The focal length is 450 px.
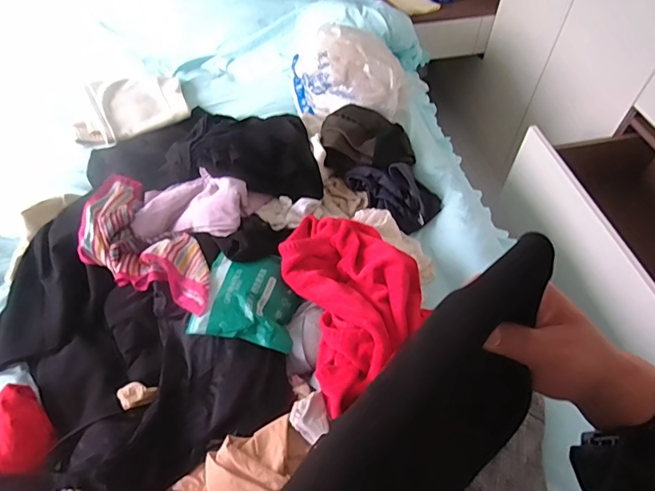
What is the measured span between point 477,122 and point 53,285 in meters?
1.912

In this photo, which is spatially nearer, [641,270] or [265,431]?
[265,431]

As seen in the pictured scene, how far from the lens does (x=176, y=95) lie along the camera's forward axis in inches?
50.65

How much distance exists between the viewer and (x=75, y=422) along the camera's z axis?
0.741m

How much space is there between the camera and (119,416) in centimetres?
73.0

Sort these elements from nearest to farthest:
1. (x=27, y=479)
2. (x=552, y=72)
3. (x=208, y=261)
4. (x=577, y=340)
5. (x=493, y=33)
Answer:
(x=577, y=340) < (x=27, y=479) < (x=208, y=261) < (x=552, y=72) < (x=493, y=33)

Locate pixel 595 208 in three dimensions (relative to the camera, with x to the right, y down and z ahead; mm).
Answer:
(629, -87, 1054)

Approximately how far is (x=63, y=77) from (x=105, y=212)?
2.150ft

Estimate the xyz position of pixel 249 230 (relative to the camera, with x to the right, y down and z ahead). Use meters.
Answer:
(-0.157, -0.030, 0.907)

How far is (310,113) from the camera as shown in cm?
124.6

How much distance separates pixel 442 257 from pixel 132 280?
65.5 cm

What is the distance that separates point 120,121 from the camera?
3.992 ft

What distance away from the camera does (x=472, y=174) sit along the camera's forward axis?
7.556 ft

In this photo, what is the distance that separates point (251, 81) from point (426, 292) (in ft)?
2.828

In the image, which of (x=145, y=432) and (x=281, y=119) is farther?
(x=281, y=119)

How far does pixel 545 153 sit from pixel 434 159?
28.9 centimetres

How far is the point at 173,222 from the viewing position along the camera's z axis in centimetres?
95.8

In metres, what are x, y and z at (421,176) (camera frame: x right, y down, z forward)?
(0.237, -0.175, 1.131)

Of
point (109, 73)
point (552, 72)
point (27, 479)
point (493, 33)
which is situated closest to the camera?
point (27, 479)

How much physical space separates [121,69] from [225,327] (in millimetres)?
991

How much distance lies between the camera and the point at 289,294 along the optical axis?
33.95 inches

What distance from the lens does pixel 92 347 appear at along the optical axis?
818 mm
